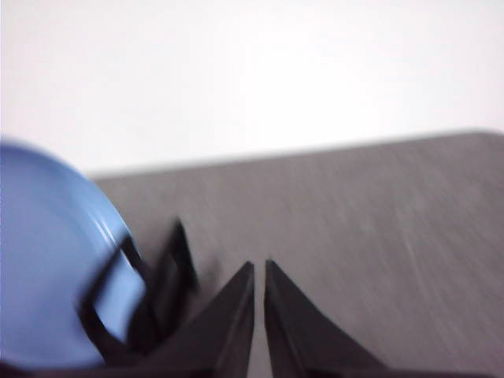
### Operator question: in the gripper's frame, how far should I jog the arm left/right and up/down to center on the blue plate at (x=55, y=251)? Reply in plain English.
You'd move 0.187 meters to the left and 0.101 meters down.

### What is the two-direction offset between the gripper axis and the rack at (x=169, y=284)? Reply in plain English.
The sideways and vertical offset from the gripper's axis to the rack at (x=169, y=284) is 0.079 meters to the left and 0.121 meters down.

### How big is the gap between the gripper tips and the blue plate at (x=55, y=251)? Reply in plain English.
0.279 meters, roughly.

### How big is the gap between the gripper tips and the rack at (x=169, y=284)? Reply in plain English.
0.213 meters, roughly.

